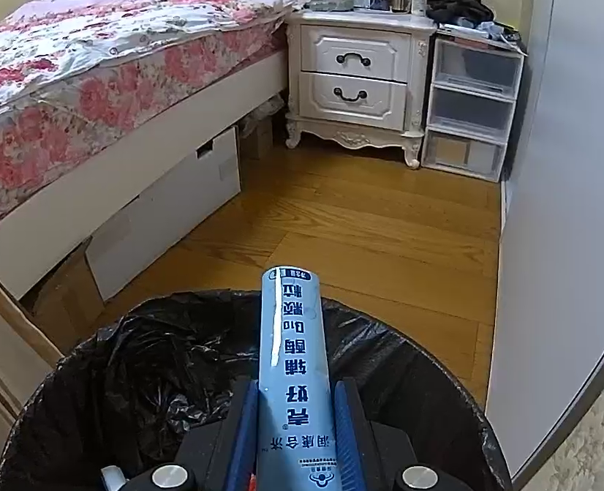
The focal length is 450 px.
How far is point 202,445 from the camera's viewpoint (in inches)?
3.44

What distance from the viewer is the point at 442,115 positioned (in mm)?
1581

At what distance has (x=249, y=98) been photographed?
58.36 inches

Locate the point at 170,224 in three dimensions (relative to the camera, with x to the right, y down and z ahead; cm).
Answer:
(-37.7, -6.4, 125.6)

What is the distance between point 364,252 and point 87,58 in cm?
87.9

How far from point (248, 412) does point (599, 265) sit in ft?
1.450

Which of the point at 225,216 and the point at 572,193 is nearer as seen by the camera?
the point at 572,193

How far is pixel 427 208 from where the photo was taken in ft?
4.807

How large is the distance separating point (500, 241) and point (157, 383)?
127.8 cm

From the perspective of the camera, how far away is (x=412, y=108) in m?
1.561

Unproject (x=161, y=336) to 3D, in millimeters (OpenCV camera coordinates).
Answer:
(-91, 58, 278)

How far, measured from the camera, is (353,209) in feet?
4.773

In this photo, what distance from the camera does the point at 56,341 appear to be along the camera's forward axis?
0.907 m

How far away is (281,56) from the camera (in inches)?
63.19

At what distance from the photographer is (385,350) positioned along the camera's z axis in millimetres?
268

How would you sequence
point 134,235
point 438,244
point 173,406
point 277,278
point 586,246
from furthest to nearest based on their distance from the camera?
point 438,244
point 134,235
point 586,246
point 173,406
point 277,278

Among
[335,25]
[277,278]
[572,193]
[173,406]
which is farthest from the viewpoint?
[335,25]

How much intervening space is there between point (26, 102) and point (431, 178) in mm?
1366

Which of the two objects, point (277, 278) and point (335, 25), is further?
point (335, 25)

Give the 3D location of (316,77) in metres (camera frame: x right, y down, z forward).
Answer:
(0.056, -0.627, 1.609)

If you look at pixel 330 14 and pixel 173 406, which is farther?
pixel 330 14

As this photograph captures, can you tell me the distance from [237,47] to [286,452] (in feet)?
4.515

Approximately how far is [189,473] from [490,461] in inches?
7.11
